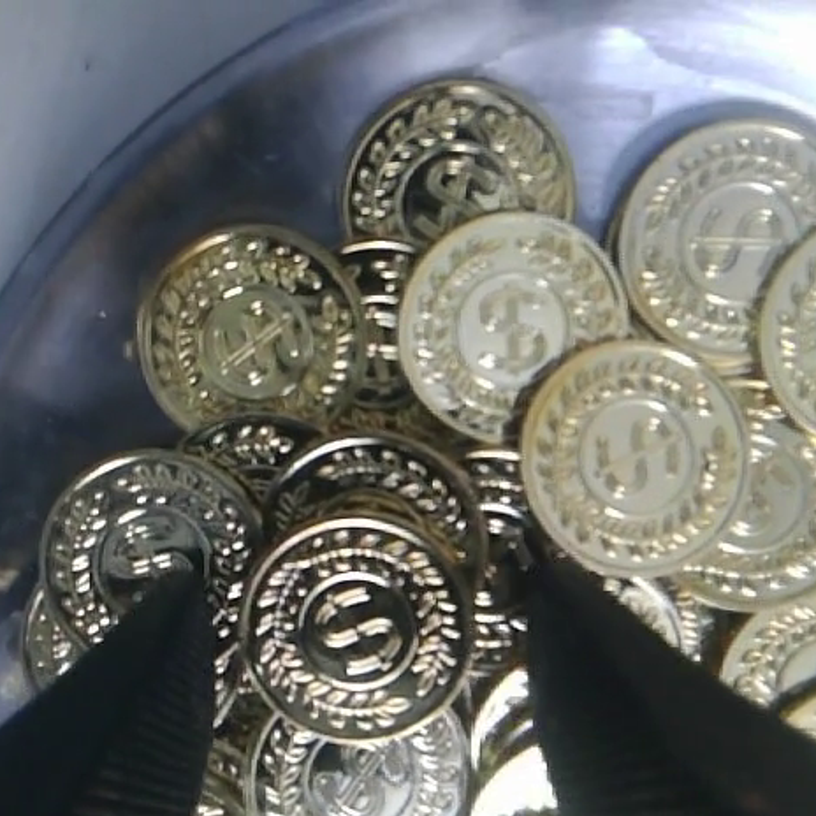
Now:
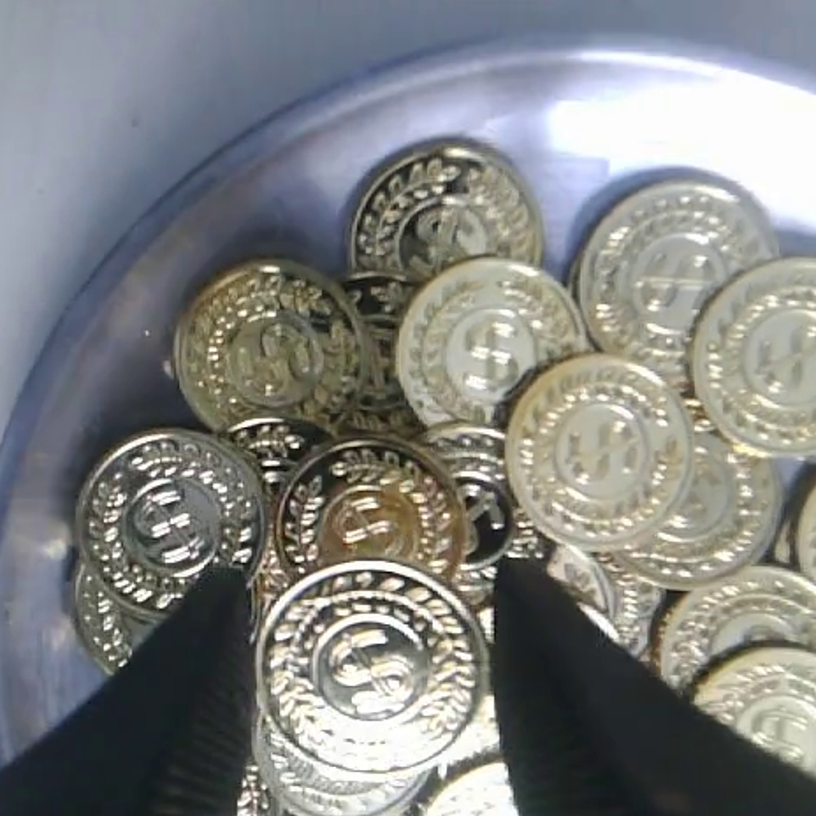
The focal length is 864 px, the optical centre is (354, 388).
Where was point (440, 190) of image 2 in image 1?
[450, 136]
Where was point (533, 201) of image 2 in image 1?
[562, 146]
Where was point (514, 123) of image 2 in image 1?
[538, 53]
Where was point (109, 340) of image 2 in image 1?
[58, 322]
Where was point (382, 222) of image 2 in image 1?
[381, 176]
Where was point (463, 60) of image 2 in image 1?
out of view
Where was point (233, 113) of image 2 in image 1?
[202, 51]
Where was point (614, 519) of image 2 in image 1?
[664, 537]
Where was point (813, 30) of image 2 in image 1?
out of view
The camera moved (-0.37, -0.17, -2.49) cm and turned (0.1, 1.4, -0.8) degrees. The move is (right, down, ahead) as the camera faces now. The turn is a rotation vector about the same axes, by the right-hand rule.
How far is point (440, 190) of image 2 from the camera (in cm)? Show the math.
In image 1: (450, 136)
Lens distortion: small
Corrected for the turn = (450, 136) rotated by (-0.1, -1.4, 0.8) degrees = (432, 139)
Parallax in y = 139 - 190 = -51 px
Pixels from centre = 139 - 388 = -249 px
Depth = (focal length * move down - pixels from centre * move ahead) / parallax = (864 * (-0.17) - (-249) * (-2.49)) / (-51) = (-146.88 - 620.01) / (-51) = -766.89 / (-51) = 15.0 cm
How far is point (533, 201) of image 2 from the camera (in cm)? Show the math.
In image 1: (562, 146)
Lens distortion: small
Corrected for the turn = (562, 146) rotated by (-0.1, -1.4, 0.8) degrees = (543, 152)
Parallax in y = 152 - 201 = -49 px
Pixels from centre = 152 - 388 = -236 px
Depth = (focal length * move down - pixels from centre * move ahead) / parallax = (864 * (-0.17) - (-236) * (-2.49)) / (-49) = (-146.88 - 587.64) / (-49) = -734.52 / (-49) = 15.0 cm
